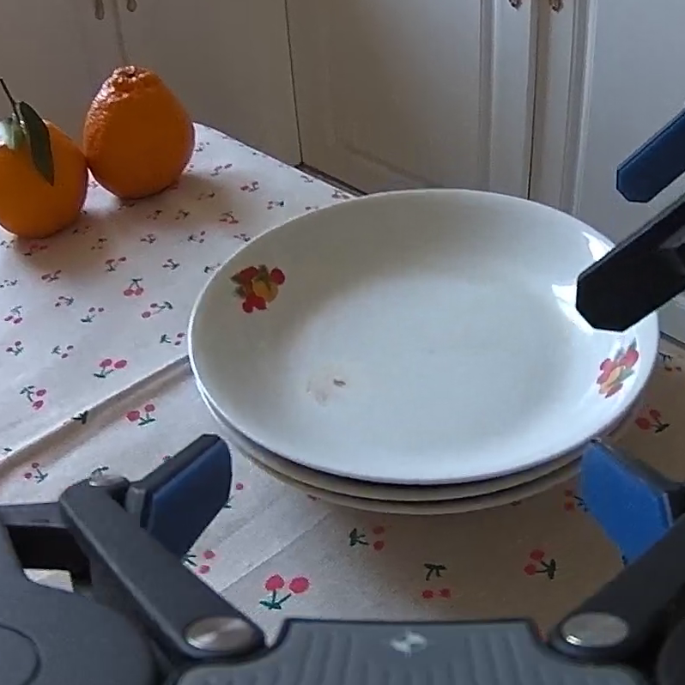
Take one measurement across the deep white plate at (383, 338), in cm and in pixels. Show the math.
Physical span ≈ 17.3 cm
Opposite edges: (189, 336), (657, 336)
Apparent span = 657 − 189 = 468 px
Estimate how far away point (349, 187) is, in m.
1.384
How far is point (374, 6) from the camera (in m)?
1.069
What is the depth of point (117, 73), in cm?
39.2
